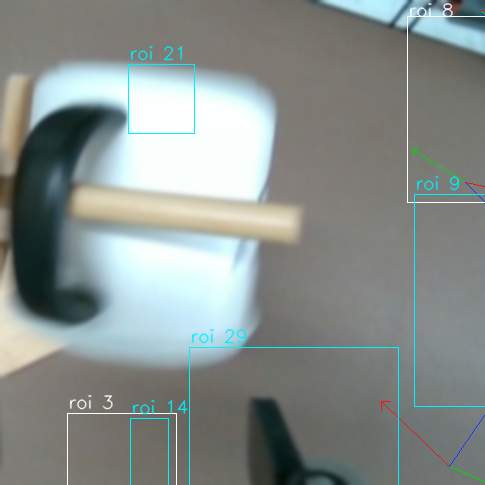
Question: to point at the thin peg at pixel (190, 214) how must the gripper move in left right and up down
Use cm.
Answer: right 1.9, then up 6.6

